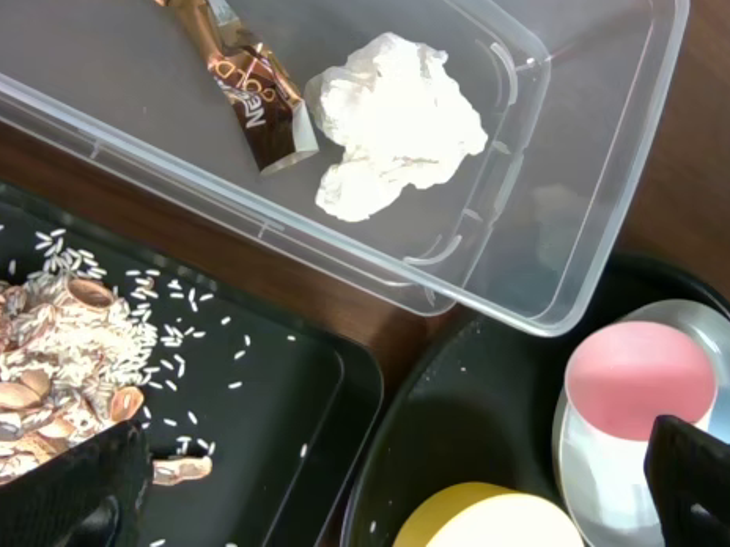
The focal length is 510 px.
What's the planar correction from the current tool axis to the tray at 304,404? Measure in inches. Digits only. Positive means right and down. -2.1, 4.7
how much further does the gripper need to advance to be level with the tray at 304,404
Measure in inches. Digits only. 5.8
